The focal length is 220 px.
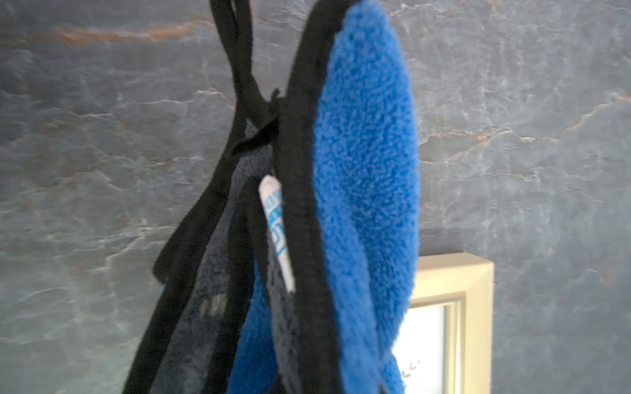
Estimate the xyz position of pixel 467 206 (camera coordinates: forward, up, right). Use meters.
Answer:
(0.151, -0.008, 0.105)

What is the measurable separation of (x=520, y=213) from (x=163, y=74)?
241 mm

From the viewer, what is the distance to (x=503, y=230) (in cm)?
16.0

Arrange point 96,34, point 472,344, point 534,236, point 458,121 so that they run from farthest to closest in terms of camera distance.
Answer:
point 534,236, point 458,121, point 472,344, point 96,34

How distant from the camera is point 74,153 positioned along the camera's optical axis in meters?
0.098

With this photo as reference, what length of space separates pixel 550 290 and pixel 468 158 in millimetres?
127

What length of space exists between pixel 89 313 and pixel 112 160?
6.8 centimetres

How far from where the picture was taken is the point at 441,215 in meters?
0.146

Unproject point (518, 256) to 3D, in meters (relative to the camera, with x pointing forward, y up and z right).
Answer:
(0.164, -0.043, 0.151)

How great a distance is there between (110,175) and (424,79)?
0.178 meters

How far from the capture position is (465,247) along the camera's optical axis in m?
0.152

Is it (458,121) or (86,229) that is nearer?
(86,229)

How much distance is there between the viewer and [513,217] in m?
0.162

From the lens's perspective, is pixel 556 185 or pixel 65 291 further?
pixel 556 185

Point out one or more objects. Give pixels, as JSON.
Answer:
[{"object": "cloth", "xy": [365, 170]}]

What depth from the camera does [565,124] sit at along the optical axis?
0.172 m

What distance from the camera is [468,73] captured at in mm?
147

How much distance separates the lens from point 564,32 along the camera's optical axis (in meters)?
0.167
